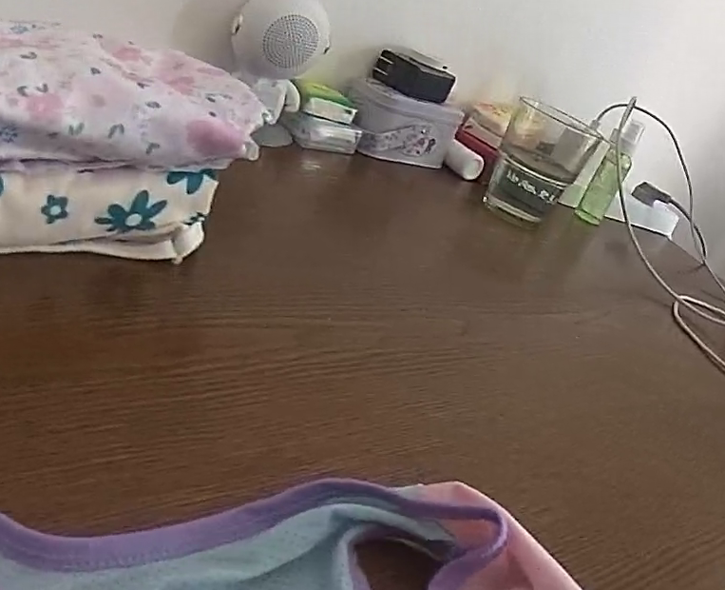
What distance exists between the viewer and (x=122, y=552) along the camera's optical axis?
0.638 ft

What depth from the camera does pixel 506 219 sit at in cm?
64.4

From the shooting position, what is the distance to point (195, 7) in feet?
1.895

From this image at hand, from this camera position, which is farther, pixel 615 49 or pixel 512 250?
pixel 615 49

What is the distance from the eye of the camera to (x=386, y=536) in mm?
238

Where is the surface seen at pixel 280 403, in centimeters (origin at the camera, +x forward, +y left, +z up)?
(29.8, 3.5, -4.5)

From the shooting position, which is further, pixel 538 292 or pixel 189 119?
pixel 538 292

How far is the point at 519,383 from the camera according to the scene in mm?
380

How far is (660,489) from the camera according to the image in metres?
0.335

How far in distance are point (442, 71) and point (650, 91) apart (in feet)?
1.336

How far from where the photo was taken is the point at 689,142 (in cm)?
103.3

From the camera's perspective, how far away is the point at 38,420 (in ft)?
0.797

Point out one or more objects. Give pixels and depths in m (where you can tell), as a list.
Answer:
- glass (539,174)
- white toy (282,41): 0.563 m
- brown table (330,355): 0.343 m

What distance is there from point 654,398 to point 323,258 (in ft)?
0.757

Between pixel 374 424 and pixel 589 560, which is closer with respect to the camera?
pixel 589 560

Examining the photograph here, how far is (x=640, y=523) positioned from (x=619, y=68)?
2.389 feet

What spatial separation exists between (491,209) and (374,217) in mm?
166

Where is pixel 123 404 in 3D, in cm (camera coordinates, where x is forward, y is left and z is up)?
(26.5, 9.5, -3.8)
